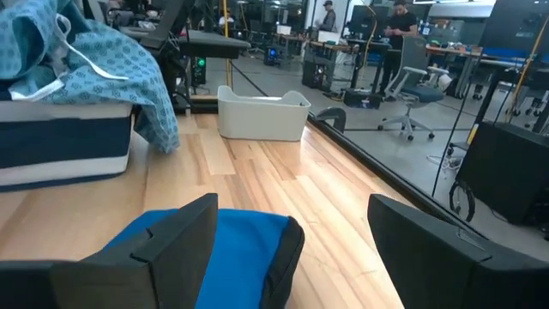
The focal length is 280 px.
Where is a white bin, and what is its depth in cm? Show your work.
Pixel: (262, 118)
Opposite edges: (219, 111), (306, 118)
Apparent size = sqrt((306 - 219)^2 + (118 - 111)^2) = 87 px
Real size: about 18.0 cm
Distance from the camera = focal length * real size / apparent size = 280 * 18.0 / 87 = 57.9 cm
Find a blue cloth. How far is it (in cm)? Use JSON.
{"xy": [29, 41], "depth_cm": 28.4}
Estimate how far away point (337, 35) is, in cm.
474.7
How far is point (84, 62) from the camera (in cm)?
32.6
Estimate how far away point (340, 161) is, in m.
0.541
